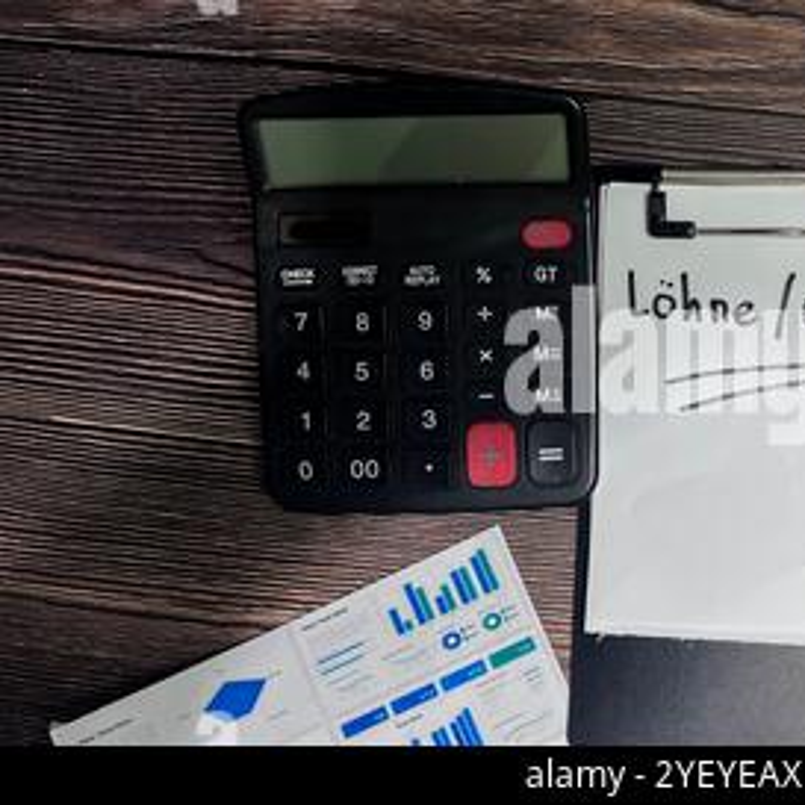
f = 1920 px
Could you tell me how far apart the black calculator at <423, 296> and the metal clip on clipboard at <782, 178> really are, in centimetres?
around 14.4 cm

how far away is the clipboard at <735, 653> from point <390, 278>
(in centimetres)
around 19.1 cm

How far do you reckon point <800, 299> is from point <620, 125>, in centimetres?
around 9.6 cm

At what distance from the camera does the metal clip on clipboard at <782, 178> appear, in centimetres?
around 73.3 cm

